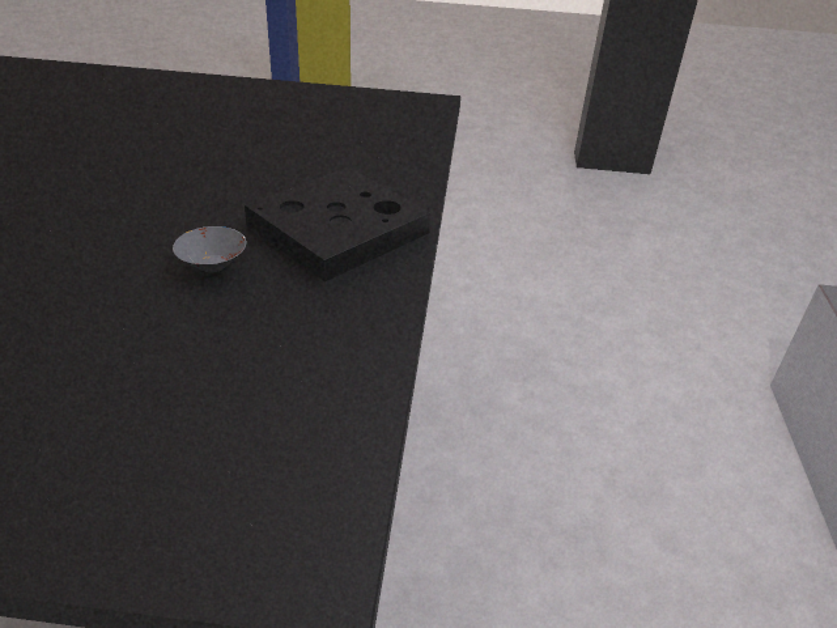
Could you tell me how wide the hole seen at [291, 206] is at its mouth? 1.3 inches
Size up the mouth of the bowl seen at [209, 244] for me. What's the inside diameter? 3.3 inches
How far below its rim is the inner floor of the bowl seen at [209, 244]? 1.1 inches
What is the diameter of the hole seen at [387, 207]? 1.5 inches
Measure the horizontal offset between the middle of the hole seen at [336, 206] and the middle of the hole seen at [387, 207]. 2.7 inches
